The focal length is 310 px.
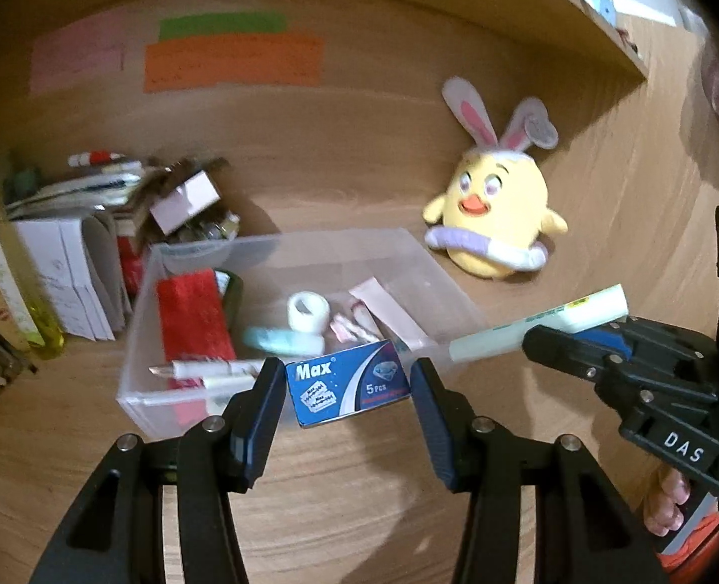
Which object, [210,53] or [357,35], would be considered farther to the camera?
[357,35]

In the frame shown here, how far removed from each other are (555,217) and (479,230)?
0.322 ft

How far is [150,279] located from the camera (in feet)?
0.662

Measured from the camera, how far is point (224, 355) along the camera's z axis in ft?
0.673

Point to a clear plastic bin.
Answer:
[449, 284]

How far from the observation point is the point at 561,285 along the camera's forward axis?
0.377m

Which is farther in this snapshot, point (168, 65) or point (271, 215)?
point (271, 215)

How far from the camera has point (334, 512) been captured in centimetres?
16.6

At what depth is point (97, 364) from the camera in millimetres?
207

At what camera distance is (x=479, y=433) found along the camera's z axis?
0.254ft

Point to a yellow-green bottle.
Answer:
[14, 260]

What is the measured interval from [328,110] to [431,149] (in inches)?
6.42

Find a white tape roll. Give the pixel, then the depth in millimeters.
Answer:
[307,308], 291 millimeters

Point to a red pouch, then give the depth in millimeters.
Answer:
(192, 315), 217 millimeters

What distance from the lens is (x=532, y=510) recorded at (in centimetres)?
16.8

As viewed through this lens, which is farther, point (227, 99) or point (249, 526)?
point (227, 99)

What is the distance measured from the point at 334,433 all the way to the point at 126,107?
0.403 m

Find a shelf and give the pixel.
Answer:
(595, 19)

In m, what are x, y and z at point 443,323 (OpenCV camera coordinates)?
(0.078, 0.029, 0.275)

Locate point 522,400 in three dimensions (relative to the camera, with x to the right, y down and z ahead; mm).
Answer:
(160, 106, 258)

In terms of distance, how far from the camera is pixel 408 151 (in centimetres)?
39.7

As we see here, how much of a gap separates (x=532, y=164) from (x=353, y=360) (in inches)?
14.18
